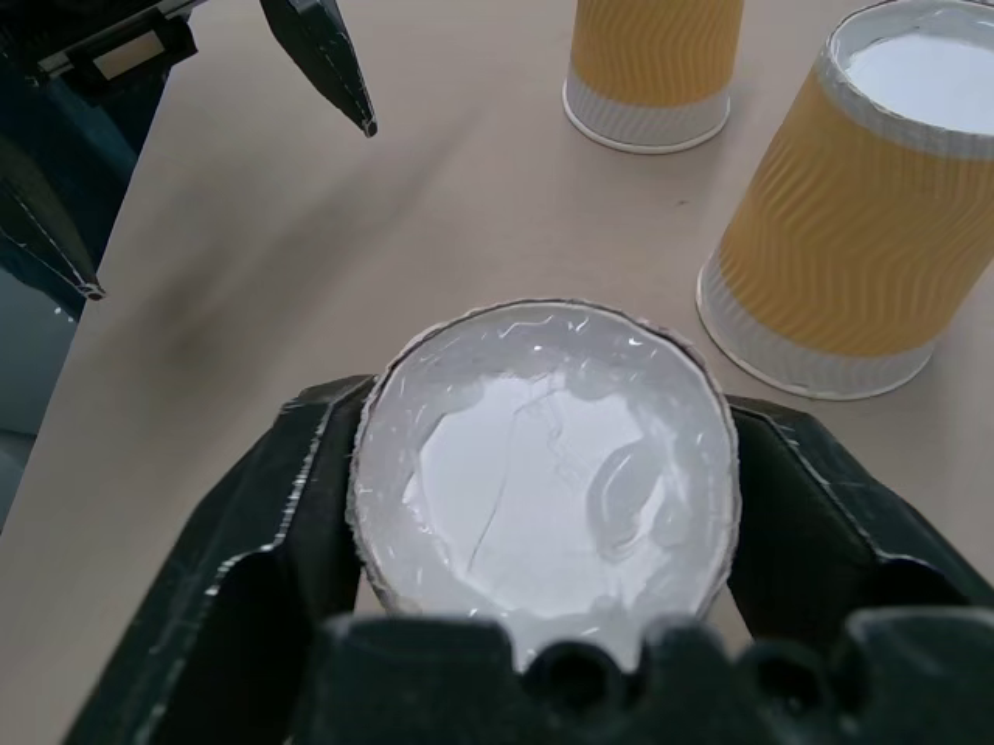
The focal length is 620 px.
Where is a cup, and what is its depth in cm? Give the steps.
Pixel: (649, 61)
Edges: (567, 76), (730, 76)
Span in the image = 730 - 567 = 163 px
Real span ≈ 6.4 cm
Depth = focal length · real span / span in the image = 620 · 6.4 / 163 = 24.3 cm
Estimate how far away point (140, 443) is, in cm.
19.2
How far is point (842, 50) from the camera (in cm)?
14.6
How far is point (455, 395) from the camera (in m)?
0.09
